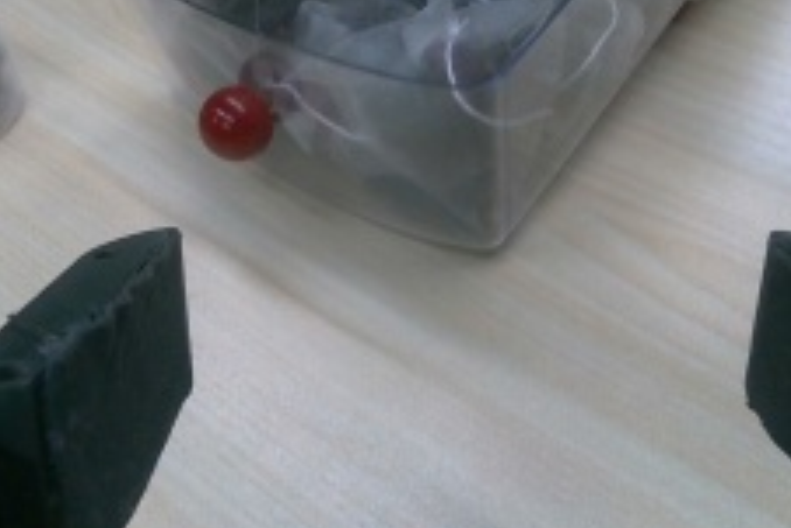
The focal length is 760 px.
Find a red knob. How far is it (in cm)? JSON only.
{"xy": [236, 120], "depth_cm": 17.3}
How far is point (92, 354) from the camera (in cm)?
7.1
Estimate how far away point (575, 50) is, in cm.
16.4
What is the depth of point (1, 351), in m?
0.066
